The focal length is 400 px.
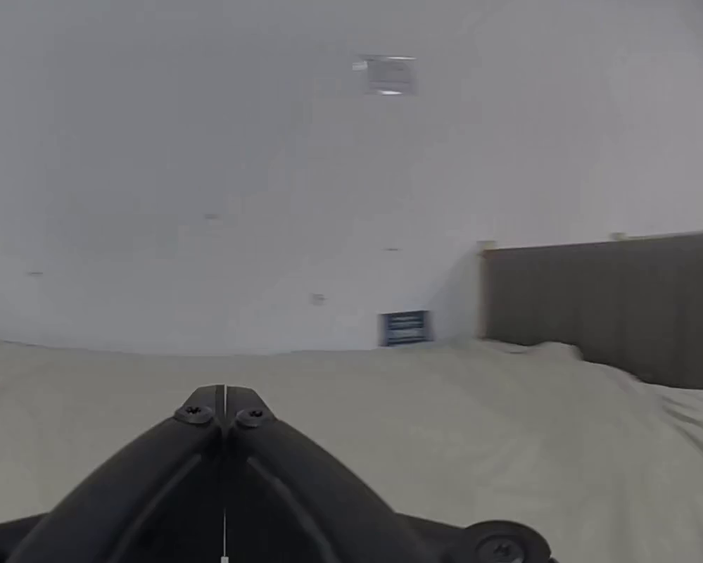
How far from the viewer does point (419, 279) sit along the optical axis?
1413 mm

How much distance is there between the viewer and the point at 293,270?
1292mm

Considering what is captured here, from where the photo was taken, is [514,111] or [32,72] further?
[514,111]

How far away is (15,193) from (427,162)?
149.1 centimetres

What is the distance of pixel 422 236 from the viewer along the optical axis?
140.8 cm

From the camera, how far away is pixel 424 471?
55.1 cm

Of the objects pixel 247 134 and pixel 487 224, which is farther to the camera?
pixel 487 224

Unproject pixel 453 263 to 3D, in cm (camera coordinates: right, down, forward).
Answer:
(37.1, -5.5, 144.7)

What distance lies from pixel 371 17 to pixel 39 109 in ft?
4.293

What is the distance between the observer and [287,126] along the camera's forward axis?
49.43 inches

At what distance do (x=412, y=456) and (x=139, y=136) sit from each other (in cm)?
120.4

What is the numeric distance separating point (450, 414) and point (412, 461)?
0.635 ft

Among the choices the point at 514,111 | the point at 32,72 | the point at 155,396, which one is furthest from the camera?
the point at 514,111

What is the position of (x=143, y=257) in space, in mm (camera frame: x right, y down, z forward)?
(-659, -66, 1160)

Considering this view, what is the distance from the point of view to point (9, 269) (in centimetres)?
103.3

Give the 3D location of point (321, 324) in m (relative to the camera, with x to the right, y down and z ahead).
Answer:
(-0.096, 0.140, 1.329)

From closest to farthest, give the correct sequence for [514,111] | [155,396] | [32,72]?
[155,396]
[32,72]
[514,111]

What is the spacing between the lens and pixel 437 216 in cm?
142.0

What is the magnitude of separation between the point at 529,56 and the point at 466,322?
3.841 ft

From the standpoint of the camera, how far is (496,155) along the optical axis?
4.868 ft

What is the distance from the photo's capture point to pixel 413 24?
1.369m

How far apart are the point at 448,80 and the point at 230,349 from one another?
1.265 meters
